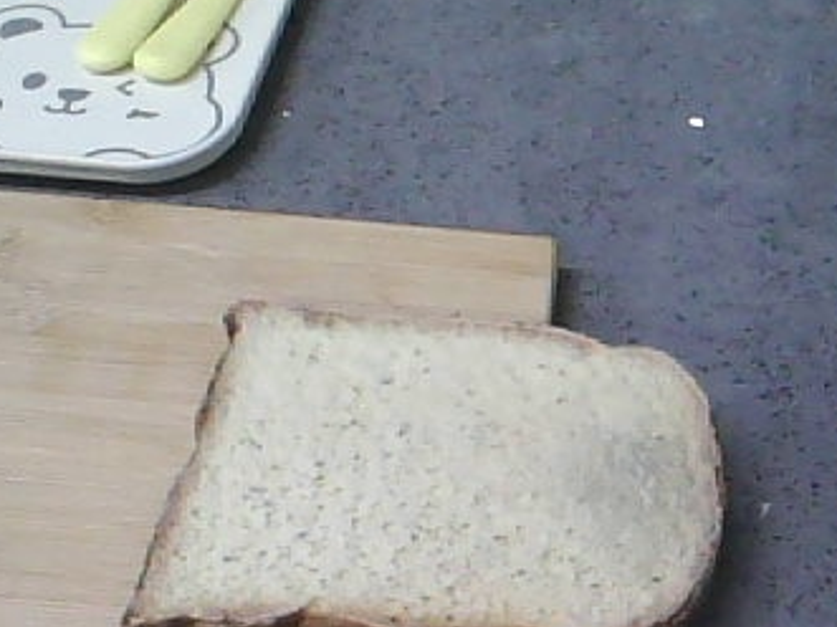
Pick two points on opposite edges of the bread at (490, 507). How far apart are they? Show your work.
Physical span ~ 13.5 cm
Edges: (177, 482), (719, 526)
Span in the image = sqrt((719 - 177)**2 + (526 - 482)**2) = 544 px
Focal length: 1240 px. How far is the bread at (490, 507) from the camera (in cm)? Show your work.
Distance from the camera = focal length * physical span / span in the image = 1240 * 13.5 / 544 = 30.8 cm
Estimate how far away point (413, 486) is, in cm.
31.1
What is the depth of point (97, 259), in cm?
38.9
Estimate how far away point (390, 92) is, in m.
0.48
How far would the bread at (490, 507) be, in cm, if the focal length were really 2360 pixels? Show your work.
Distance from the camera = focal length * physical span / span in the image = 2360 * 13.5 / 544 = 58.6 cm
